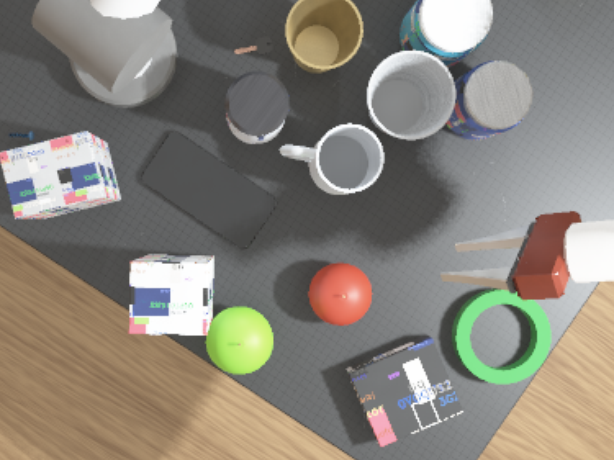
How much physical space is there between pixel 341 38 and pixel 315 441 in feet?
3.208

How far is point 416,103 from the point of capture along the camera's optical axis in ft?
3.848

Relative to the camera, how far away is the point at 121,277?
115.7 centimetres

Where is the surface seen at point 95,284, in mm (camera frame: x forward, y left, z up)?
(1155, 244, -62)

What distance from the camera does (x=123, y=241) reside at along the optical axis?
115.7cm

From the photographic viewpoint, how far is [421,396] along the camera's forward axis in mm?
1143

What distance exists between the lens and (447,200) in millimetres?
1180

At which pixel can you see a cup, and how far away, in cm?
(411,95), 117.2 cm

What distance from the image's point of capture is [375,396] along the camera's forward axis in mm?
1139

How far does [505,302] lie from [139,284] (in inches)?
17.11

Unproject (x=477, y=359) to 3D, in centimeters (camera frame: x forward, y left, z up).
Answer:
(116.0, -19.2, -14.7)

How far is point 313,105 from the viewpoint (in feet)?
3.837

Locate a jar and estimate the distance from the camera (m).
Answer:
(447, 20), 1.055 m

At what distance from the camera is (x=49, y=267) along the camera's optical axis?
6.151ft
